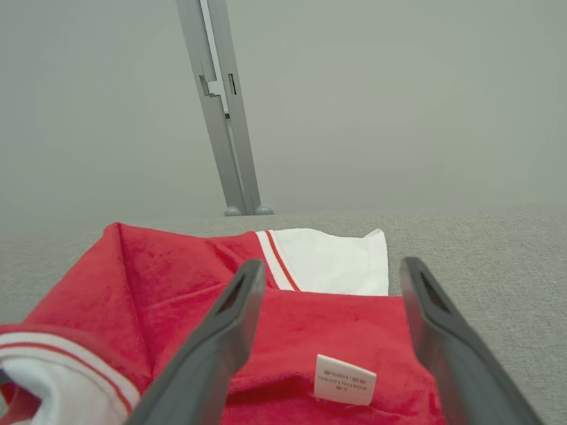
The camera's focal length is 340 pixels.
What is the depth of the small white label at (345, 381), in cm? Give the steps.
Physical size ≈ 2.6 cm
Edge pixels: (315, 375), (373, 388)
Apparent size = sqrt((373 - 315)^2 + (388 - 375)^2) = 59 px
Depth = focal length * physical size / apparent size = 340 * 2.6 / 59 = 15.0 cm
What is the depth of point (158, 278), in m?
0.24
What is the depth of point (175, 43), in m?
0.60
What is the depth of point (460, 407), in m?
0.07
